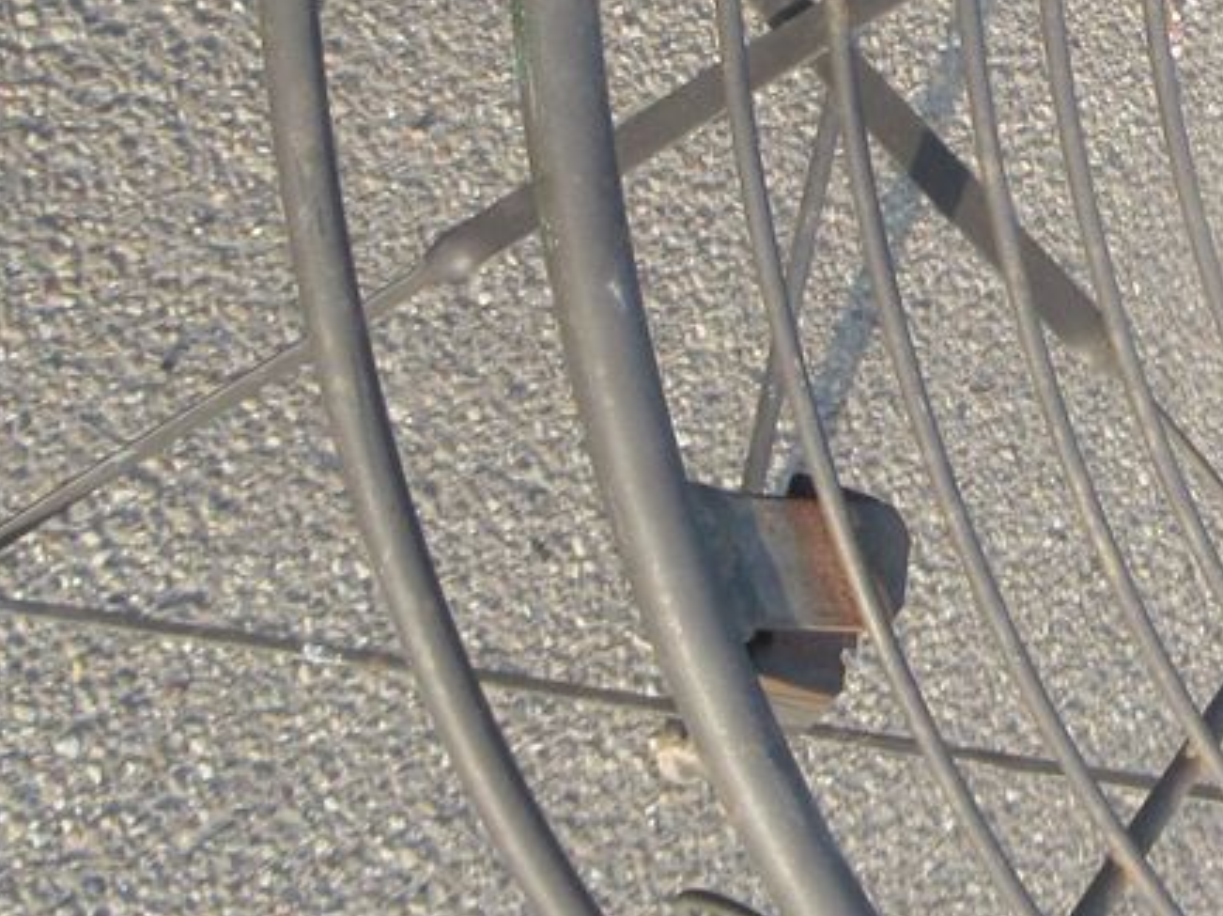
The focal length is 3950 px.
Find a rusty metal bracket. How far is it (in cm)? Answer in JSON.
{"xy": [801, 582], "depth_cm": 117.4}
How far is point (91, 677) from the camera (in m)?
1.682
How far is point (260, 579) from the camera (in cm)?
173.2
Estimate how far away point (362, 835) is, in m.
1.745
